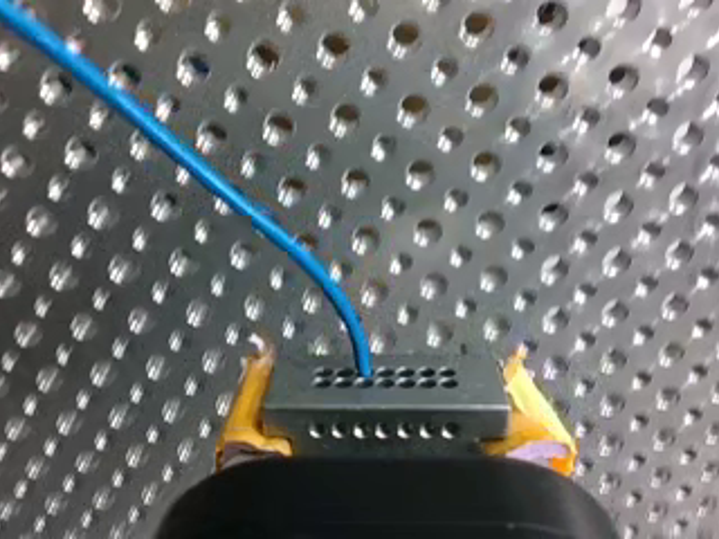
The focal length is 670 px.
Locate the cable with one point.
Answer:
(171, 151)

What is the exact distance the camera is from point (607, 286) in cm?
22.6

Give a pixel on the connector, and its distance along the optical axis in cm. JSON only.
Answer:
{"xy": [387, 398], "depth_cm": 11.6}

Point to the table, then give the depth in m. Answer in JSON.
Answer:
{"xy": [621, 225], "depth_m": 0.216}

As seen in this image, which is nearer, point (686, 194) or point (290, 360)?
point (290, 360)

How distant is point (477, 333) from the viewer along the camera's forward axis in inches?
9.27

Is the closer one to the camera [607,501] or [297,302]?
[297,302]

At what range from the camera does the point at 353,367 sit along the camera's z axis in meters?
0.12

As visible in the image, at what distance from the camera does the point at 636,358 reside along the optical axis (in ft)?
0.79

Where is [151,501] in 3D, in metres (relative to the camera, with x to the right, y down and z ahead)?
(-0.084, 0.094, 0.273)

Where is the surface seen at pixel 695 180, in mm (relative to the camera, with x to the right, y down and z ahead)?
(104, -27, 209)

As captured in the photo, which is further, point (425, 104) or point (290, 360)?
point (425, 104)

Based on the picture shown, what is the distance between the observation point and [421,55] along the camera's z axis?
0.19 metres

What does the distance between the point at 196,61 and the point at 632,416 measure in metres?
0.20

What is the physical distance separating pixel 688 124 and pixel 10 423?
25.5cm

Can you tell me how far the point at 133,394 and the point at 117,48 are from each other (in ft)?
0.40

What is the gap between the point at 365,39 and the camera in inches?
7.51

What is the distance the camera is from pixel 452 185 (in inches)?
8.27

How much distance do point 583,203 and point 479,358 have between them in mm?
106

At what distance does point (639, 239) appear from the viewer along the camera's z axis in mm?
221
